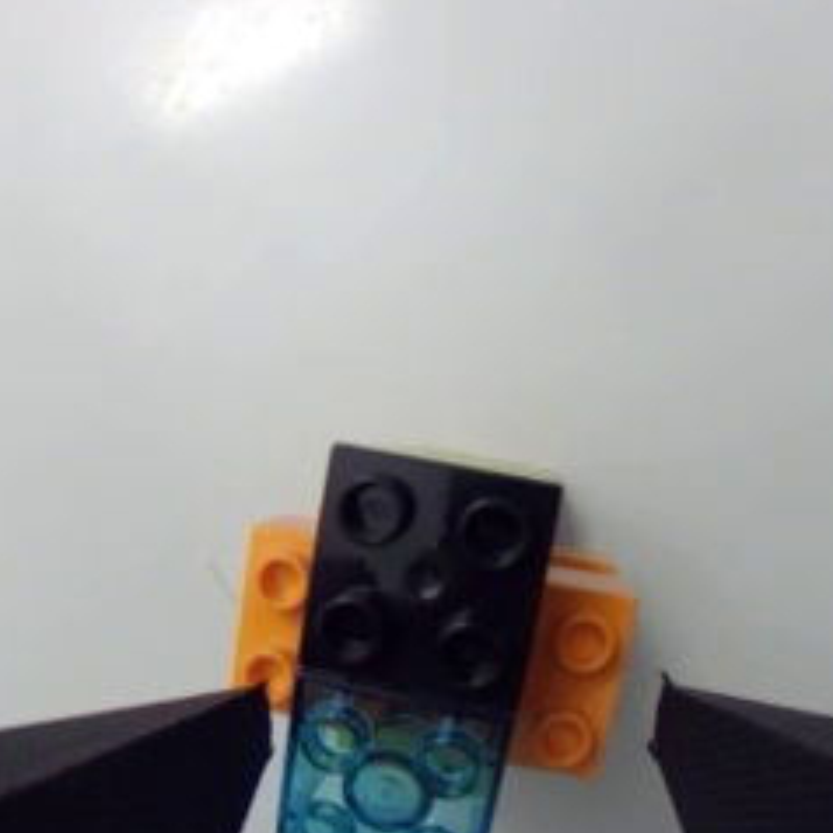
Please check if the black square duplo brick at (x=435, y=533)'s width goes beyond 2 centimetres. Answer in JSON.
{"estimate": true}
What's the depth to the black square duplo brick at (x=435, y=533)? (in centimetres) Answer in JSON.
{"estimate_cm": 10.7}
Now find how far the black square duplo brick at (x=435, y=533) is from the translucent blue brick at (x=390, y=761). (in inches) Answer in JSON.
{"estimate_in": 1.3}
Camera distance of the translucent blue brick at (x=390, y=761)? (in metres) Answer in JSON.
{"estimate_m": 0.107}
